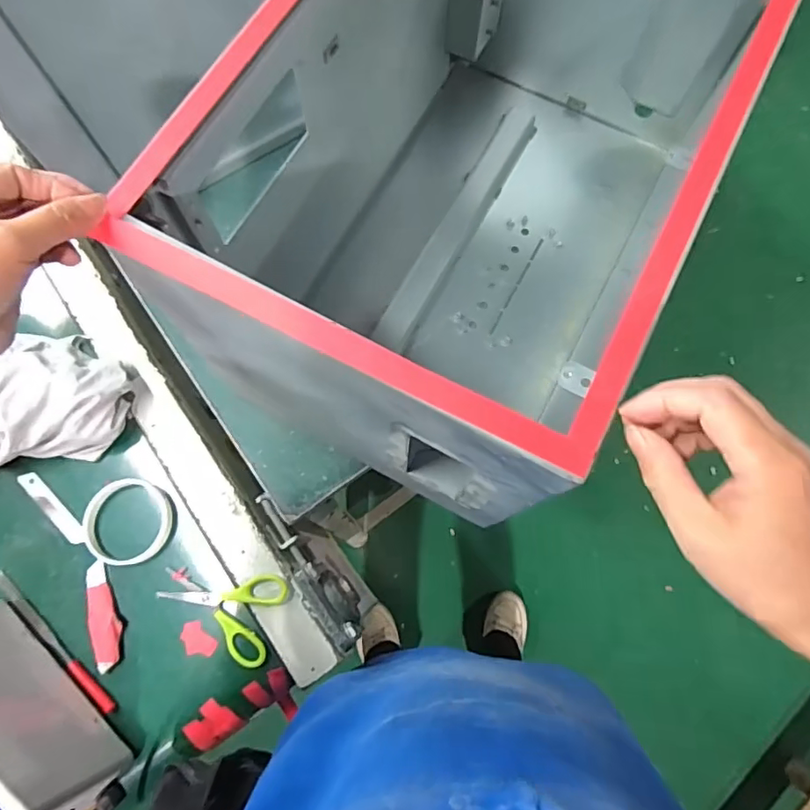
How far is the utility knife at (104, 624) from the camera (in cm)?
54.0
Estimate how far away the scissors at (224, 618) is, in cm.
53.6
